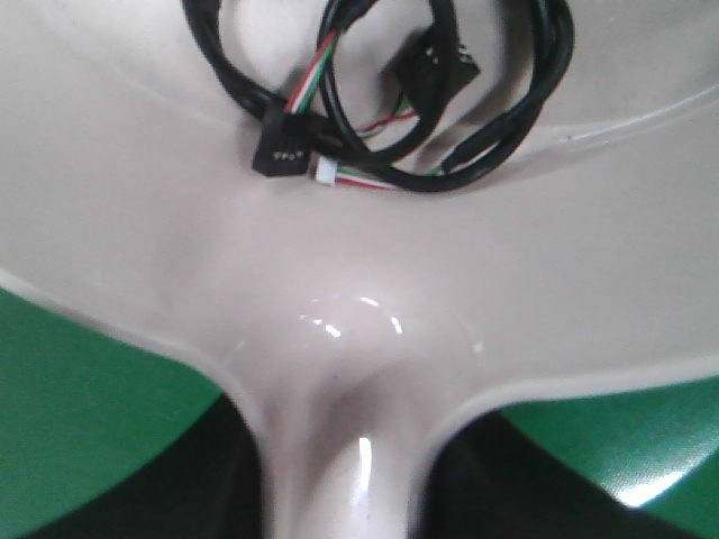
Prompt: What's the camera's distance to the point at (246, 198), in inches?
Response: 5.5 inches

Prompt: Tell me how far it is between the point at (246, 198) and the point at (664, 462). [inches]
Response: 6.4 inches

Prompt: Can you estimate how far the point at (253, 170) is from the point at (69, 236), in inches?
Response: 2.1 inches

